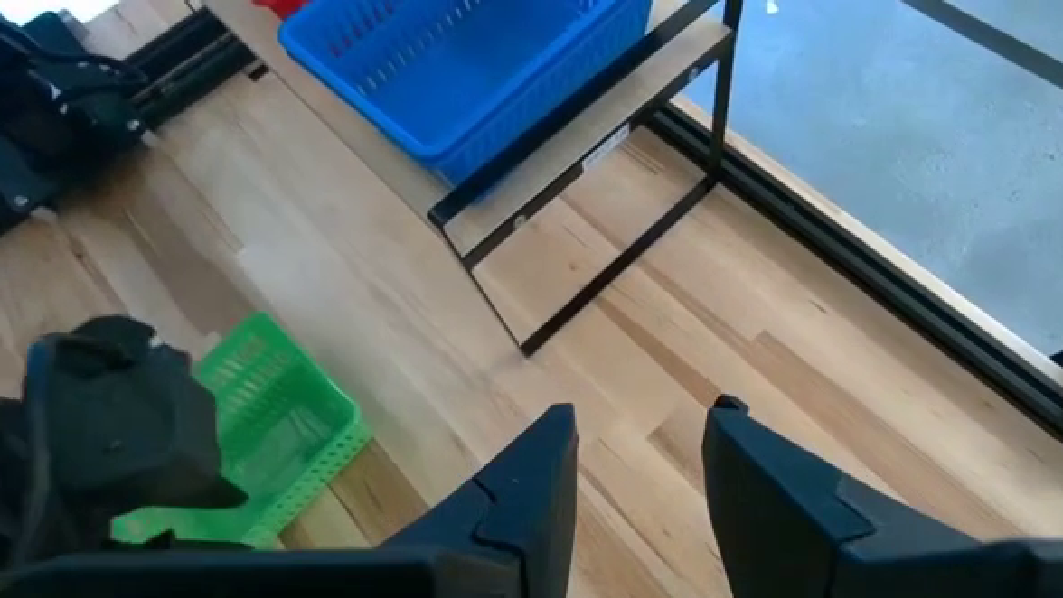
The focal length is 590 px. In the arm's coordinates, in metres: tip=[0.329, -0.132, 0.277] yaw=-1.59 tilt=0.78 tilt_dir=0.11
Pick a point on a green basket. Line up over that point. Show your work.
Green basket: pixel (293, 432)
Spot straight below the gripper: (663, 538)
Offset right in the image: about -0.260 m
Offset up in the image: about 0.071 m
Image right, in the arm's axes = (cos(yaw), sin(yaw)) = (cos(-1.59), sin(-1.59)) = (-0.019, -1.000)
Image up, in the arm's axes = (-sin(yaw), cos(yaw)) = (1.000, -0.019)
Move = offset right * image right + offset up * image up = -0.260 * (-0.019, -1.000) + 0.071 * (1.000, -0.019) = (0.076, 0.259) m
Goal = tip + move = (0.329, -0.132) + (0.076, 0.259) = (0.405, 0.127) m
Distance to move = sqrt(0.076^2 + 0.259^2) = 0.270 m
Already lined up (within 0.02 m)? 0.270 >= 0.02, so no
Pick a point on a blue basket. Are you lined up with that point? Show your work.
Blue basket: pixel (454, 71)
Spot straight below the gripper: (663, 538)
Offset right in the image: about -0.104 m
Offset up in the image: about 0.234 m
Image right, in the arm's axes = (cos(yaw), sin(yaw)) = (cos(-1.59), sin(-1.59)) = (-0.019, -1.000)
Image up, in the arm's axes = (-sin(yaw), cos(yaw)) = (1.000, -0.019)
Move = offset right * image right + offset up * image up = -0.104 * (-0.019, -1.000) + 0.234 * (1.000, -0.019) = (0.236, 0.100) m
Goal = tip + move = (0.329, -0.132) + (0.236, 0.100) = (0.565, -0.032) m
Distance to move = sqrt(0.236^2 + 0.100^2) = 0.256 m
Lined up (within 0.02 m)? 0.256 >= 0.02, so no
